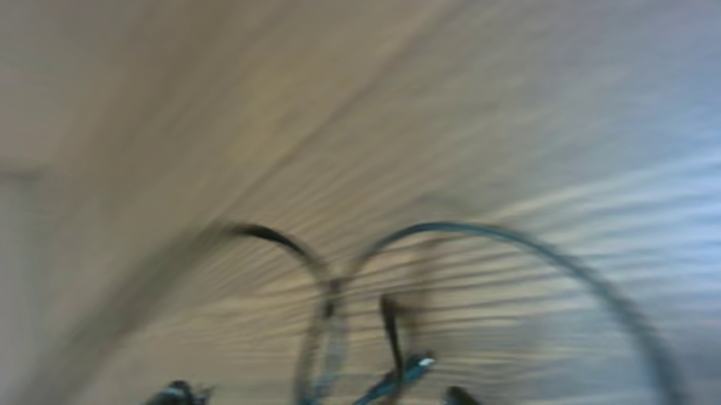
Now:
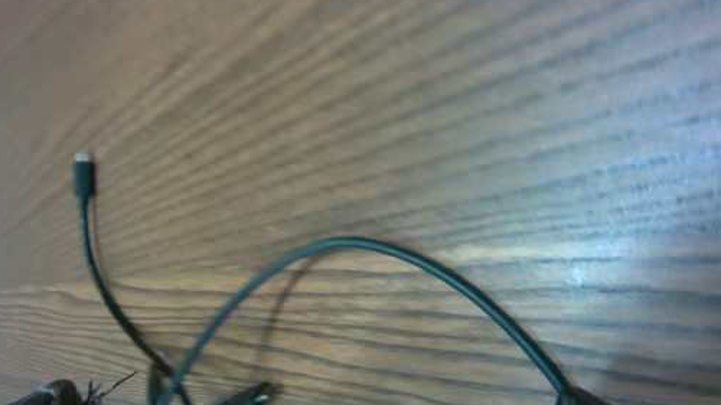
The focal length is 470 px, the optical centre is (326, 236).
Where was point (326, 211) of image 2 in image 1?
[417, 199]
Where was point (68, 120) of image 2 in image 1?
[207, 175]
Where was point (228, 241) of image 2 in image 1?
[345, 237]
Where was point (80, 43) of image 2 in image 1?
[212, 118]
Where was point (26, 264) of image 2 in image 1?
[180, 292]
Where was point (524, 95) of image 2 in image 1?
[545, 93]
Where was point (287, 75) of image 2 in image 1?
[377, 111]
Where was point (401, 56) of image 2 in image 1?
[457, 83]
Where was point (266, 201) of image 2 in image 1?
[371, 201]
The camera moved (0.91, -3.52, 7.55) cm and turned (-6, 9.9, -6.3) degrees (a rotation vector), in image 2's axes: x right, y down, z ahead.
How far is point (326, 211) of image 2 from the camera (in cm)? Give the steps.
In image 1: (417, 199)
Lens distortion: small
Without the rotation = (417, 199) rotated by (6, -9.9, 6.3) degrees = (342, 156)
Disparity in y = 156 - 211 = -55 px
Pixels from centre = 156 - 236 = -80 px
Depth = (focal length × move down - pixels from centre × move ahead) / disparity = (470 × (-3.52) - (-80) × 7.55) / (-55) = (-1654.4 - (-604)) / (-55) = -1050.4 / (-55) = 19.1 cm
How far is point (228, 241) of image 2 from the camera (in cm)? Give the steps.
In image 1: (345, 237)
Lens distortion: small
Without the rotation = (345, 237) rotated by (6, -9.9, 6.3) degrees = (266, 185)
Disparity in y = 185 - 241 = -56 px
Pixels from centre = 185 - 236 = -51 px
Depth = (focal length × move down - pixels from centre × move ahead) / disparity = (470 × (-3.52) - (-51) × 7.55) / (-56) = (-1654.4 - (-385.05)) / (-56) = -1269.35 / (-56) = 22.7 cm
